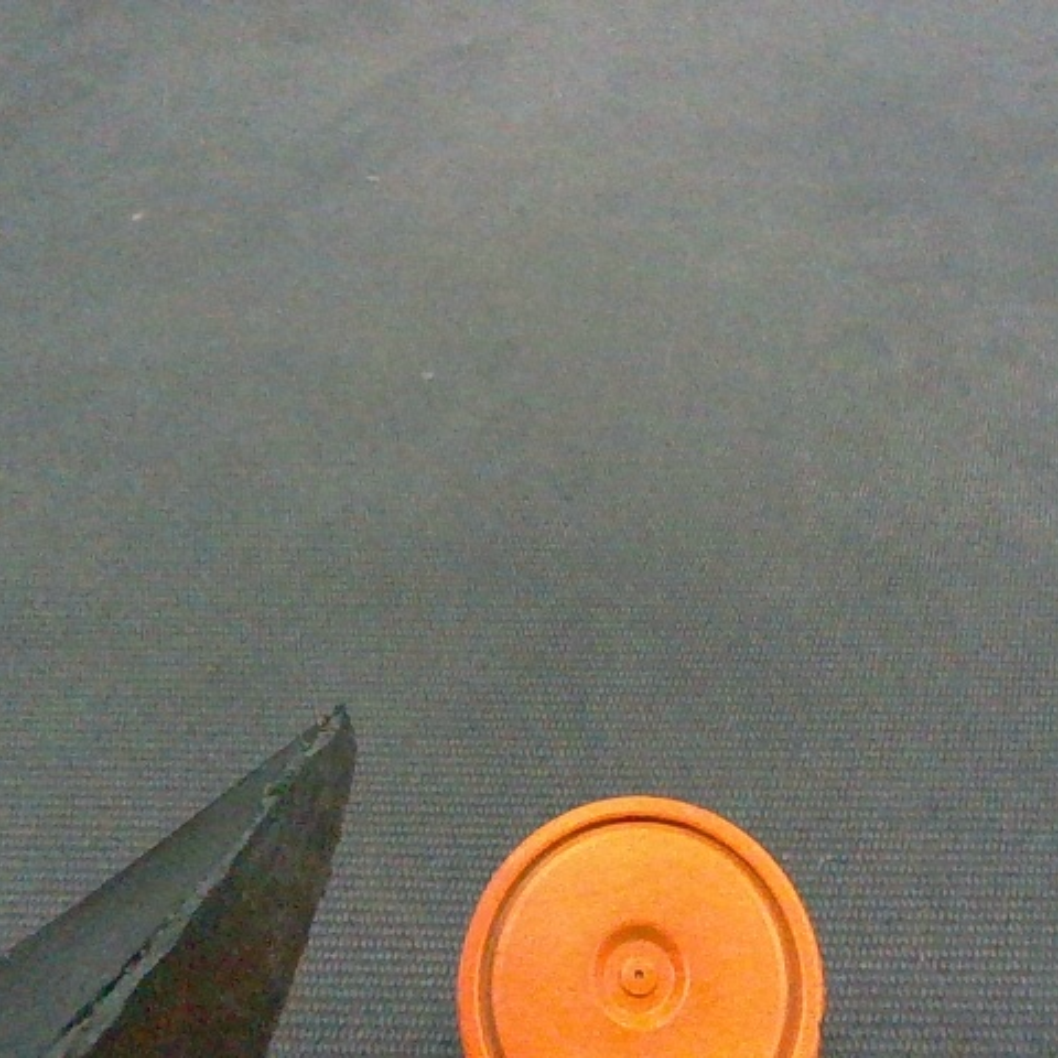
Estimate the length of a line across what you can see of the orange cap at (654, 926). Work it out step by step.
True size: about 4.3 cm
Edge pixels: (470, 926), (812, 926)
Size in pixels = 812 - 470 = 342 px
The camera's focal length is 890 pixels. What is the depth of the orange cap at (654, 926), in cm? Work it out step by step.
Distance from the camera = focal length * true size / size in pixels = 890 * 4.3 / 342 = 11.2 cm
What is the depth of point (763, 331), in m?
0.328
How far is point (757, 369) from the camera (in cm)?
31.2
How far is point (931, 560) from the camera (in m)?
0.252
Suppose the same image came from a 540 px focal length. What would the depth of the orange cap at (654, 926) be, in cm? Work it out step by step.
Distance from the camera = focal length * true size / size in pixels = 540 * 4.3 / 342 = 6.8 cm
